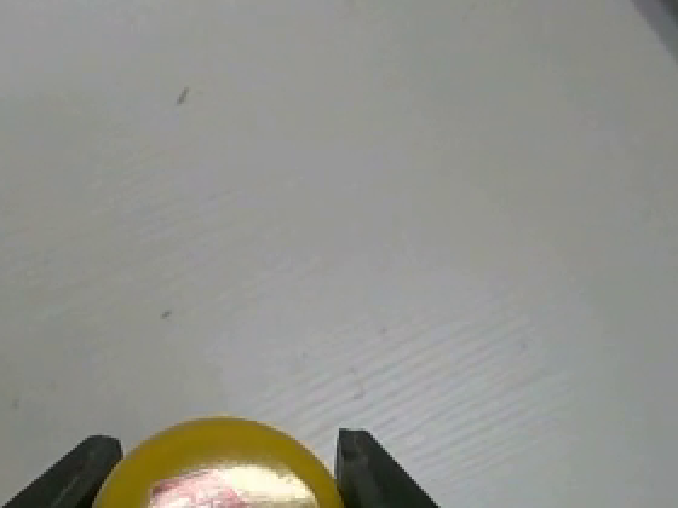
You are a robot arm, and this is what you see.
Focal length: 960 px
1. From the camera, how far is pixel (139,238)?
347 mm
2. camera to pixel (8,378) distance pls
321 mm
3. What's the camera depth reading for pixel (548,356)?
346 mm
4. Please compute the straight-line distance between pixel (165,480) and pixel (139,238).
242 mm
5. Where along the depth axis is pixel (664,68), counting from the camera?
401 mm
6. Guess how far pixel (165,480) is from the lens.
113 mm
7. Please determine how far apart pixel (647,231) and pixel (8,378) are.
241 mm
